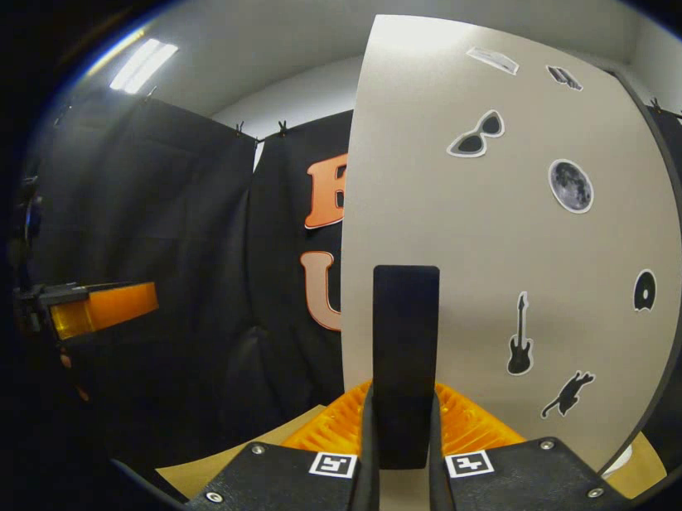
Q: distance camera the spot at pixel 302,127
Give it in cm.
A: Approximately 93.4 cm.
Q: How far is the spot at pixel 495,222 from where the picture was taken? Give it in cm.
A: I'd say 13.9 cm.
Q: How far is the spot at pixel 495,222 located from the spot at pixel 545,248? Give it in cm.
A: Around 3.7 cm.
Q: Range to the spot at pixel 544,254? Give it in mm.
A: Depth: 125 mm.
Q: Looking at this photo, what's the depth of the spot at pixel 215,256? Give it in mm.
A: Roughly 987 mm.
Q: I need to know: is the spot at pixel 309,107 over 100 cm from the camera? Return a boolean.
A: True
